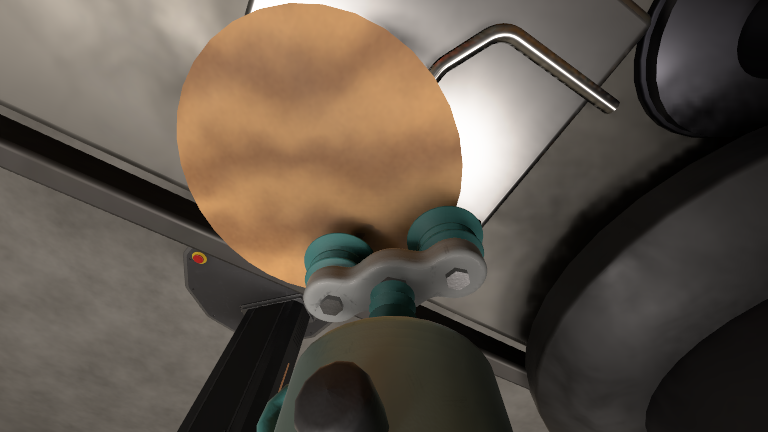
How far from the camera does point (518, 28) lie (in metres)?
0.17

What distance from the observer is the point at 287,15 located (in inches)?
4.25

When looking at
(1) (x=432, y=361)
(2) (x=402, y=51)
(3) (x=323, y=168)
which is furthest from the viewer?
(3) (x=323, y=168)

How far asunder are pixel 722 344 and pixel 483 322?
168 millimetres

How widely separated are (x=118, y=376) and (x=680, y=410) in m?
2.40

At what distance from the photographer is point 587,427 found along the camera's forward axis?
271mm

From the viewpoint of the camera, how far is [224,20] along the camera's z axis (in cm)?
19.3

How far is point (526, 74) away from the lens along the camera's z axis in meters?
0.19

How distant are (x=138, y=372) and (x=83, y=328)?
0.38 meters

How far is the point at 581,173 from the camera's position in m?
0.23

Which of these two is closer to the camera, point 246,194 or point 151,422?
point 246,194

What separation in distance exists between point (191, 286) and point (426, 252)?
1179 millimetres

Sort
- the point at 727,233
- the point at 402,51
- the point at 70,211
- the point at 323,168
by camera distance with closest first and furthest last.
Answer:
the point at 402,51
the point at 323,168
the point at 727,233
the point at 70,211

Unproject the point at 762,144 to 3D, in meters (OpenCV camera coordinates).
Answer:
(0.231, -0.044, 0.182)

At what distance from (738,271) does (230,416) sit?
0.90 m

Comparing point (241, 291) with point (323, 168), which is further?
point (241, 291)

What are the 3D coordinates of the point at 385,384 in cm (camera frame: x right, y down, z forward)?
(0.0, 2.9, 5.2)

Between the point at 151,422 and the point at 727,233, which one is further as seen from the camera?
the point at 151,422

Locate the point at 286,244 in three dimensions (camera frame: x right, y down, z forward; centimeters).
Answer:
(-5.0, 1.5, 15.2)

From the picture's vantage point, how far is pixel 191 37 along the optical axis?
0.20 m

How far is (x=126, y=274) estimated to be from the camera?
1350mm

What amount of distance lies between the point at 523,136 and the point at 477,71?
0.06m

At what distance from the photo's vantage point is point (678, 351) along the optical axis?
0.712ft
